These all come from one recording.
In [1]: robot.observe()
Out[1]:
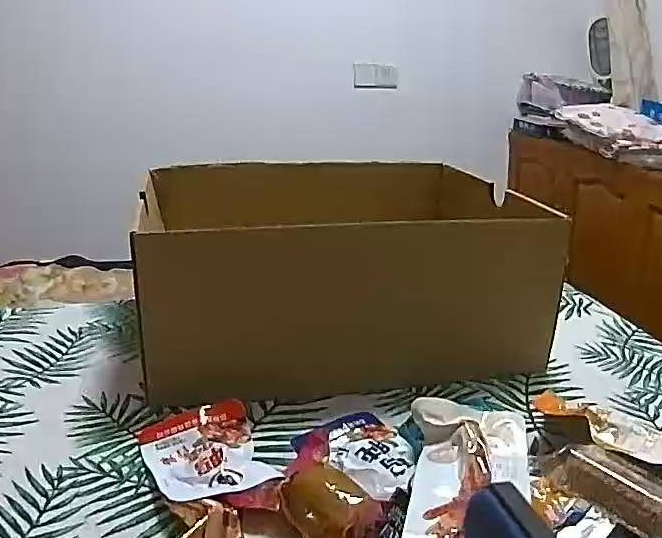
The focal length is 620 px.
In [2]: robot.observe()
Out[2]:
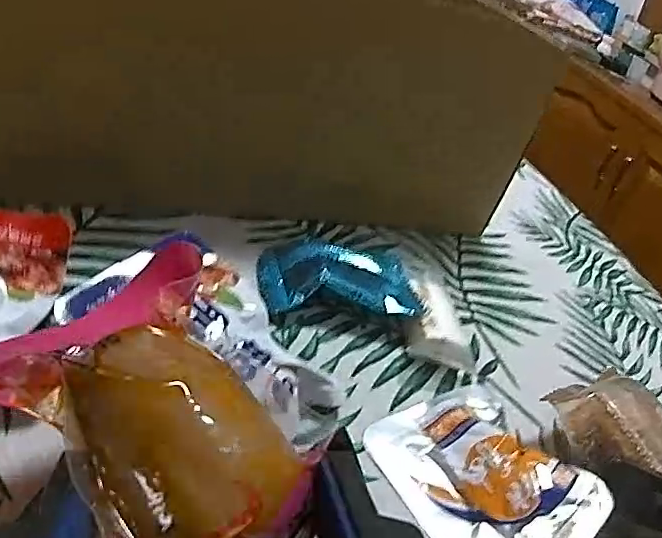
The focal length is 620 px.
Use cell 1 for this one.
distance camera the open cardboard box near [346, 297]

~39.6 centimetres

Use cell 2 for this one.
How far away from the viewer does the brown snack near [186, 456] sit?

~9.9 centimetres

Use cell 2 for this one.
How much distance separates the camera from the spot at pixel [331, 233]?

~30.3 centimetres

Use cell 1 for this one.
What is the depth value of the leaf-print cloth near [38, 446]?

~33.6 centimetres

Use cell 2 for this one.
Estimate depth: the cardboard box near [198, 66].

~22.9 centimetres

